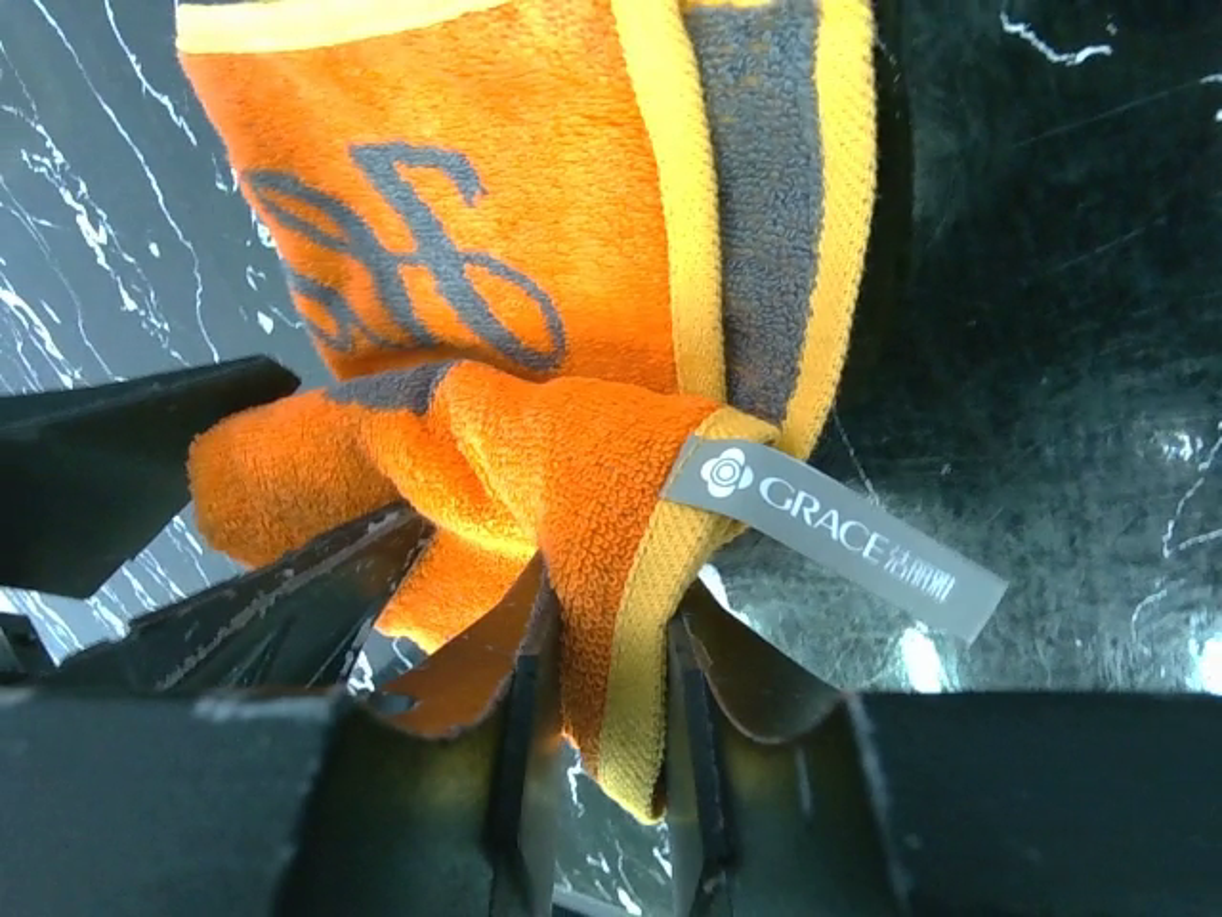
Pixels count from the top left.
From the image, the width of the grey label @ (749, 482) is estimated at 1.2 cm.
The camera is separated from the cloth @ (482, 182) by 14.0 cm.
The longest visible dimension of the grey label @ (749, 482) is 5.5 cm.
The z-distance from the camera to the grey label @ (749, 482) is 11.0 cm.
